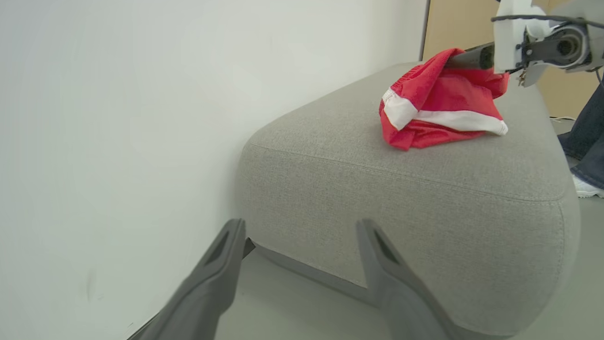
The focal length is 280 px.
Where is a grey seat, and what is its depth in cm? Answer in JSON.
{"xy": [399, 207], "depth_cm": 38.7}
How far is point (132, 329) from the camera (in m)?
0.489
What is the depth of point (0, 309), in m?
0.322
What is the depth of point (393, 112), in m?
0.383
